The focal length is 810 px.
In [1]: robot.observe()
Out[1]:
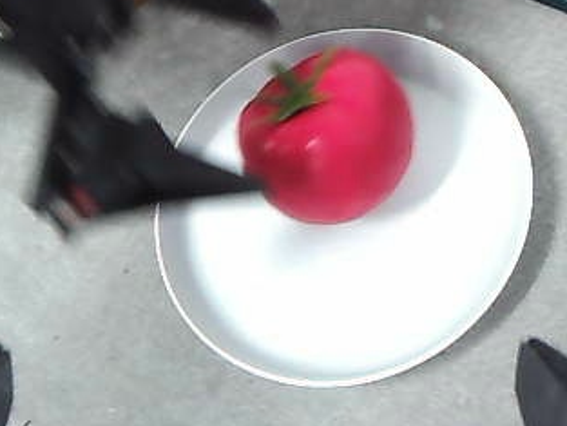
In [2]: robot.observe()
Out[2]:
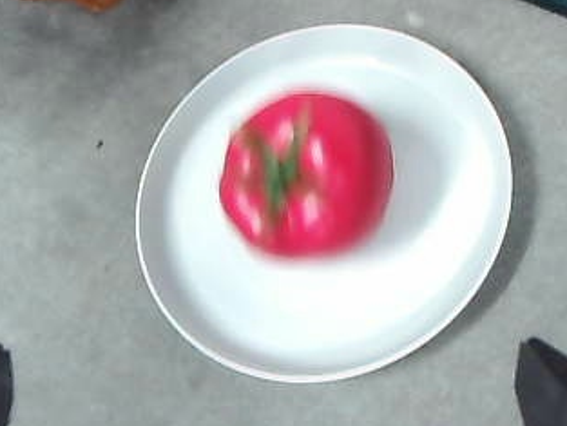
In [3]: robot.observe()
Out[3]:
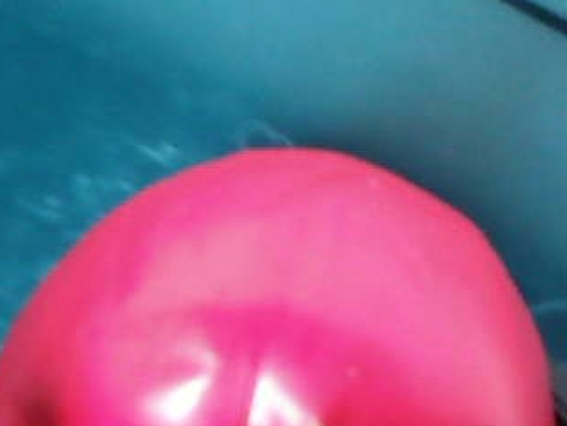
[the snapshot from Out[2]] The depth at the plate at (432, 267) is 37.6 centimeters.
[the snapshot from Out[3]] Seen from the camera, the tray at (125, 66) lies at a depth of 16.4 centimeters.
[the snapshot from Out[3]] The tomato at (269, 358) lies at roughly 7.1 centimeters from the camera.
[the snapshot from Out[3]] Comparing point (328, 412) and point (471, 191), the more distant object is point (471, 191).
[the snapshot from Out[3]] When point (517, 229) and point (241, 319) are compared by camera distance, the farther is point (517, 229).
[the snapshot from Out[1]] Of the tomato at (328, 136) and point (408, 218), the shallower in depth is the tomato at (328, 136).
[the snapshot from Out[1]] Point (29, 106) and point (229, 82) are 14.3 centimeters apart.
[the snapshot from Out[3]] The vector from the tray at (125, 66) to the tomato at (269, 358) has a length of 10.7 centimeters.
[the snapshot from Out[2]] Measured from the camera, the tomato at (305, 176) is 34.6 centimeters away.
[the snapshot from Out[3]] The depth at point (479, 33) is 16.5 centimeters.
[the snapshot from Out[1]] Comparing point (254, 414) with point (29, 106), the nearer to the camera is point (254, 414).
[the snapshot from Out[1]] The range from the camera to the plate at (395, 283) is 38.0 centimeters.
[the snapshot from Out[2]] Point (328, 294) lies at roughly 38.6 centimeters from the camera.
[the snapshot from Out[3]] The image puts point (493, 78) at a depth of 16.3 centimeters.
